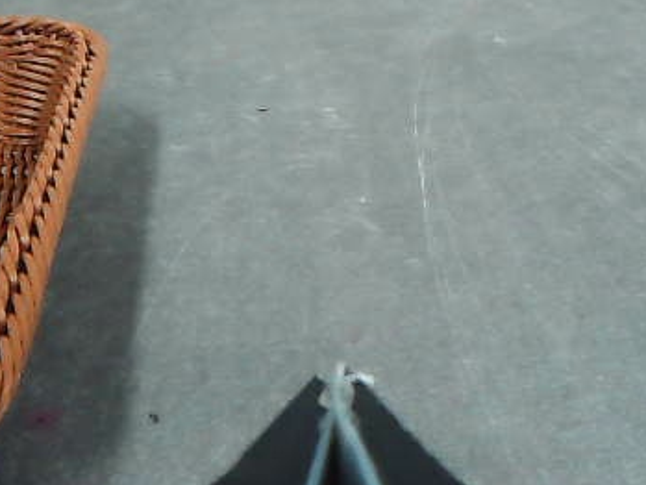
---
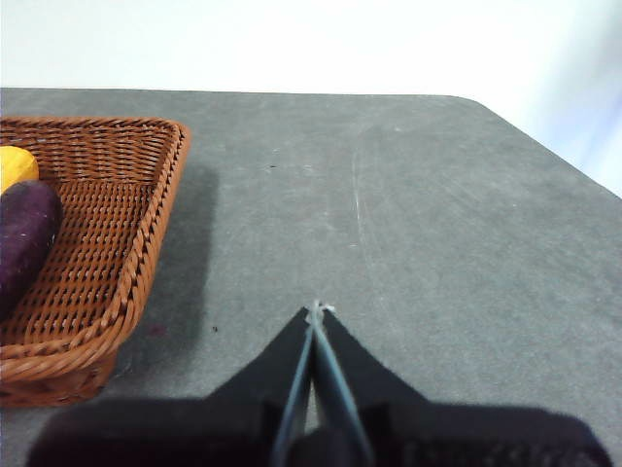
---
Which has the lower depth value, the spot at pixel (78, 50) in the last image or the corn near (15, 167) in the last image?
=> The corn near (15, 167) in the last image is nearer the lens.
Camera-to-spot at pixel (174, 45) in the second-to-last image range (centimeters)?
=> 57.4 cm, roughly.
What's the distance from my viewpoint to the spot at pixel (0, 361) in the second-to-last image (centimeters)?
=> It's roughly 22.2 cm from the lens.
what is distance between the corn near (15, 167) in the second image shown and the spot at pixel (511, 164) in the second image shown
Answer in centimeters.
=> Looks like 51.9 cm.
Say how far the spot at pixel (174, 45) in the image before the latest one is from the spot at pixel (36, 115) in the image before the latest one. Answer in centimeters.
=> 17.9 cm
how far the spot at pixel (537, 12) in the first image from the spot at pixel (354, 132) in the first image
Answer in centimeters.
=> approx 29.3 cm
